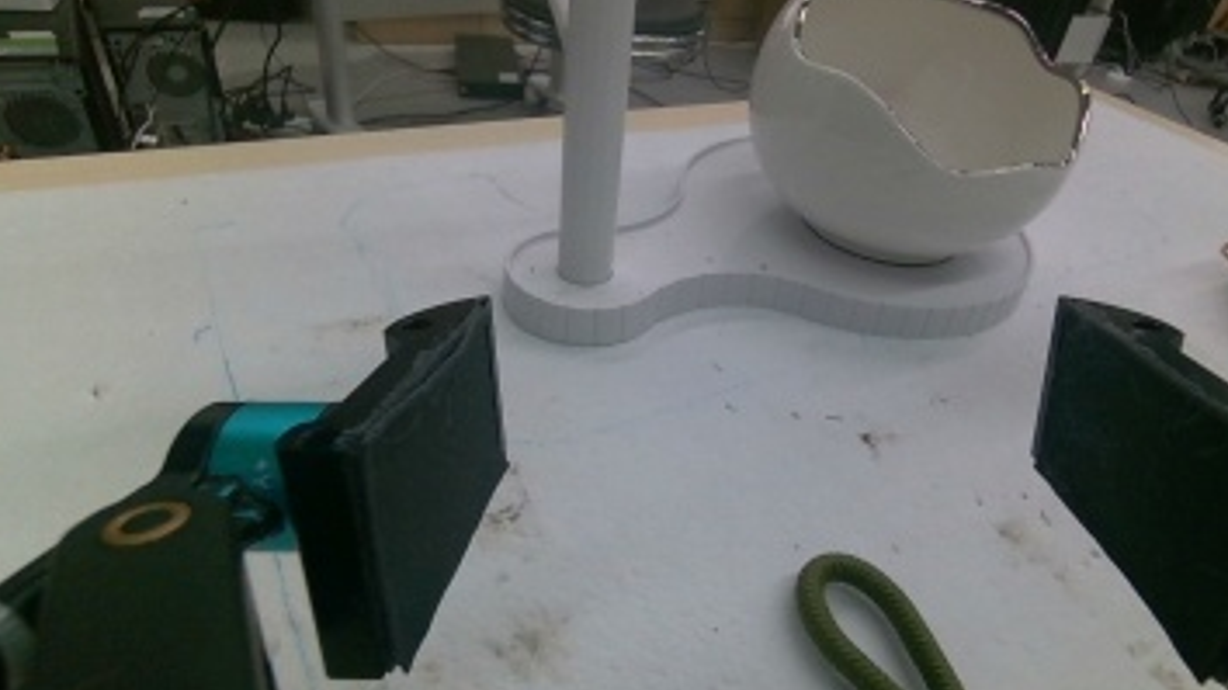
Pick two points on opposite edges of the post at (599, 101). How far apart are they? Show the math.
Actual size: about 2.0 cm
Opposite edges: (563, 99), (626, 103)
Size in pixels = sqrt((626 - 563)^2 + (103 - 99)^2) = 63 px
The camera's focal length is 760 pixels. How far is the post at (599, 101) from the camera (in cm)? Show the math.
Depth = focal length * actual size / size in pixels = 760 * 2.0 / 63 = 24.1 cm
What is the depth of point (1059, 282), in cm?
36.1
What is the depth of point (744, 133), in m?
0.448
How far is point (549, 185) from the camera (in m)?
0.359
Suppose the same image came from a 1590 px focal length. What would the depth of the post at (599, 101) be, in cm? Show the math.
Depth = focal length * actual size / size in pixels = 1590 * 2.0 / 63 = 50.5 cm
